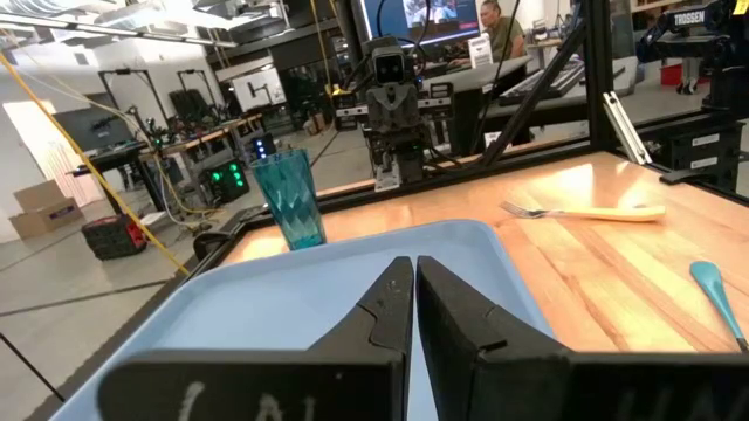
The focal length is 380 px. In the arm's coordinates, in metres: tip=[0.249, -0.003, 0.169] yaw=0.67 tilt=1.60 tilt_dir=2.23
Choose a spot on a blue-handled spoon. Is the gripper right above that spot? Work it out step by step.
Blue-handled spoon: pixel (706, 273)
Spot straight below the gripper: below the picture
Error right in the picture ≈ 0.254 m
Error up in the picture ≈ 0.213 m
Picture right, in the arm's axes = (cos(yaw), sin(yaw)) = (cos(0.67), sin(0.67)) = (0.784, 0.621)
Picture up, in the arm's axes = (-sin(yaw), cos(yaw)) = (-0.621, 0.784)
Move = error right × picture right + error up × picture up = 0.254 × (0.784, 0.621) + 0.213 × (-0.621, 0.784) = (0.067, 0.325) m
Target = tip + move = (0.249, -0.003) + (0.067, 0.325) = (0.316, 0.322) m
Length of the move = √(0.067² + 0.325²) = 0.332 m
Lined up (within 0.02 m)? 0.332 ≥ 0.02, so no
